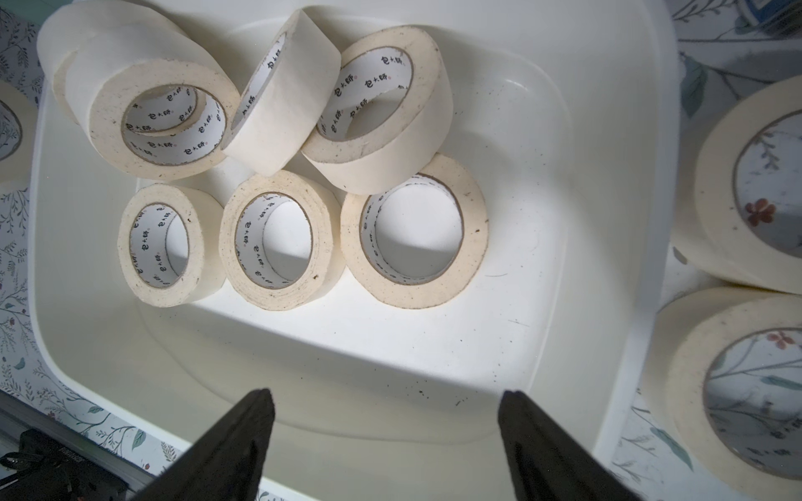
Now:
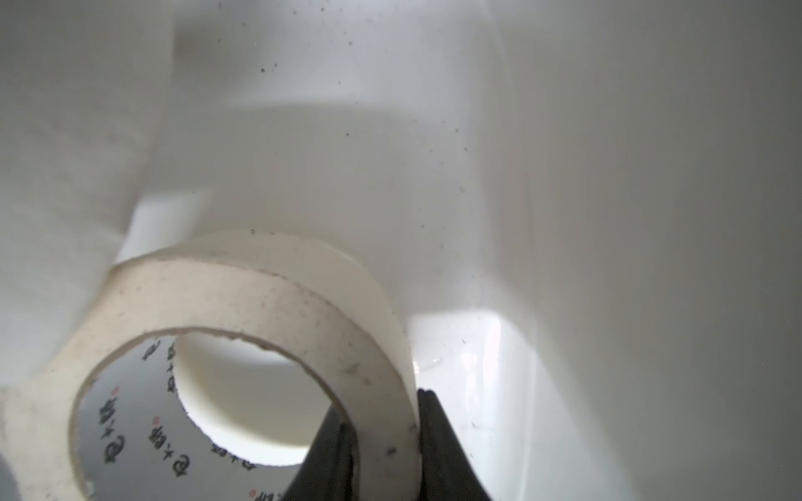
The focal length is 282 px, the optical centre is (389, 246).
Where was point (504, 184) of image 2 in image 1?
[564, 185]
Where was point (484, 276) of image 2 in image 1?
[544, 231]
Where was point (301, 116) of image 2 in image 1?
[471, 136]
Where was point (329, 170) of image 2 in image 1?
[477, 162]
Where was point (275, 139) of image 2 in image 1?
[457, 144]
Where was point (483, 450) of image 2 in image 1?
[524, 338]
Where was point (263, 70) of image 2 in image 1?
[461, 116]
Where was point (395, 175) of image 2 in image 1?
[508, 170]
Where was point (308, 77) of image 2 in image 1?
[479, 121]
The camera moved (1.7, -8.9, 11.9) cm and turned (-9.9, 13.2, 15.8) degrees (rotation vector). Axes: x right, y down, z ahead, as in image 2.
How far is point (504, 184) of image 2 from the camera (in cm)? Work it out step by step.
Match in image 1: (564, 185)
Lens distortion: small
With the camera's turn undone = (564, 185) rotated by (9.9, -13.2, -15.8) degrees = (465, 105)
Disparity in y = 105 - 184 = -79 px
Pixels from centre = 105 - 246 = -141 px
Depth = (focal length * move down - pixels from centre * move ahead) / disparity = (282 * (-8.9) - (-141) * 11.9) / (-79) = (-2509.8 - (-1677.9)) / (-79) = -831.9 / (-79) = 10.5 cm
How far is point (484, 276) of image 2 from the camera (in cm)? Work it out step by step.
Match in image 1: (544, 231)
Lens distortion: small
With the camera's turn undone = (544, 231) rotated by (9.9, -13.2, -15.8) degrees = (457, 154)
Disparity in y = 154 - 276 = -122 px
Pixels from centre = 154 - 246 = -92 px
Depth = (focal length * move down - pixels from centre * move ahead) / disparity = (282 * (-8.9) - (-92) * 11.9) / (-122) = (-2509.8 - (-1094.8)) / (-122) = -1415 / (-122) = 11.6 cm
